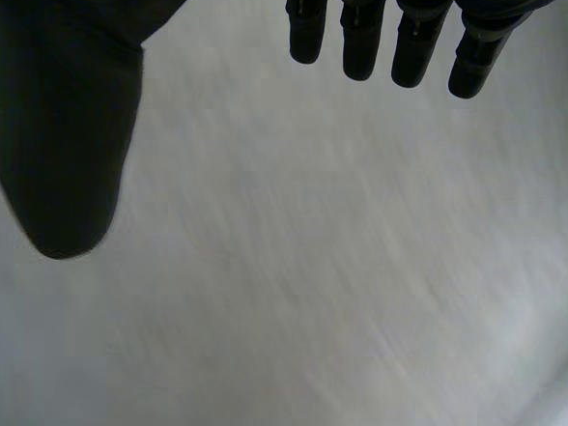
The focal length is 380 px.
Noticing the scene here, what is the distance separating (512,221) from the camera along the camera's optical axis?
1.17 meters

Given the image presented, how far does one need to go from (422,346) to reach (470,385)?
1.290 feet

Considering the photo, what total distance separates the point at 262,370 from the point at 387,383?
44.8 centimetres

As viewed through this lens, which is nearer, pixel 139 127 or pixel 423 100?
pixel 139 127

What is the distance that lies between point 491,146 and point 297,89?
620 millimetres

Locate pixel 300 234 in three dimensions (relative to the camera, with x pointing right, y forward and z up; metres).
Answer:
(0.037, 0.825, -0.046)

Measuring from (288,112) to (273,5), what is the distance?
0.614 ft

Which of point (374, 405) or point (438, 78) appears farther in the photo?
point (374, 405)

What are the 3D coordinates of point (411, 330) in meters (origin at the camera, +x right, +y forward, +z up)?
(0.367, 1.092, -0.341)

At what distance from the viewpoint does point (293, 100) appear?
73.5cm

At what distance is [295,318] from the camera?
2.885 feet

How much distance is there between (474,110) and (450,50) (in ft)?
0.57

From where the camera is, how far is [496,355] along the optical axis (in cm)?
137.2

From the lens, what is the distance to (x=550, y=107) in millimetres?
1100

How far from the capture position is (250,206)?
0.75m

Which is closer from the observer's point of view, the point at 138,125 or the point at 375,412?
the point at 138,125

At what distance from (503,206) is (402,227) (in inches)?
15.69

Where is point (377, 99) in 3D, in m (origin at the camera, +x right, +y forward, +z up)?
(0.202, 0.821, 0.247)

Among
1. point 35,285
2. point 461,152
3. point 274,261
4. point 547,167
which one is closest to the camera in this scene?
point 35,285

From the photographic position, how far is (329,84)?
761 millimetres

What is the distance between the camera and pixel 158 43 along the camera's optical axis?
1.980 feet

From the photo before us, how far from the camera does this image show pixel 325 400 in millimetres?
1004

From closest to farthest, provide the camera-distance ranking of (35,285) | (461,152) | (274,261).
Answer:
(35,285)
(274,261)
(461,152)
